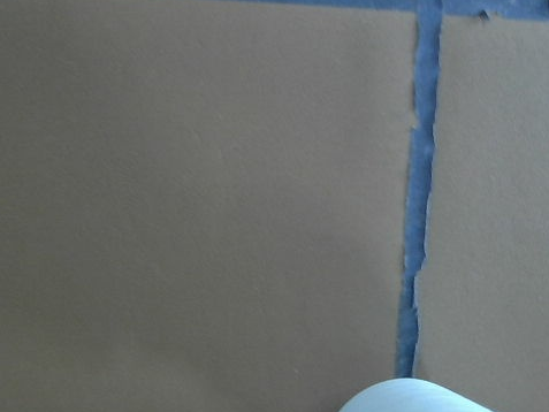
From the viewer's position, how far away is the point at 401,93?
0.20m

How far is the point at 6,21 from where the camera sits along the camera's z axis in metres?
0.19

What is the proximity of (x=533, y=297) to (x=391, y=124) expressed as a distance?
0.09 metres

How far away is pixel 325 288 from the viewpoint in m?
0.20

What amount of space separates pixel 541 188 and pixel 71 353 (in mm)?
187

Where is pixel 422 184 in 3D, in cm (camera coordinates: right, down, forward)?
(5.6, -0.8, 20.1)

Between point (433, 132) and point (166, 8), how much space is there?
10.6 cm

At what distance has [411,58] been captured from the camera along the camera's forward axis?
19.9 centimetres

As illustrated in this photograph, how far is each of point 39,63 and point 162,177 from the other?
57 millimetres

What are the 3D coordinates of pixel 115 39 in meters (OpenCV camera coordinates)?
(-0.055, -0.058, 0.193)

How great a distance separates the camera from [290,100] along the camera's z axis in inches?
7.75

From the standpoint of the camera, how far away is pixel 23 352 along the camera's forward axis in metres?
0.19

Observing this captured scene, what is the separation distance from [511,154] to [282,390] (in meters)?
0.12

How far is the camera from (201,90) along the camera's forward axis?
0.639 ft

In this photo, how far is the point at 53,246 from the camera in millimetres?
194

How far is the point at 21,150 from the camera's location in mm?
192

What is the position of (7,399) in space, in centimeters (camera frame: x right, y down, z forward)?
(-9.7, 7.0, 19.4)
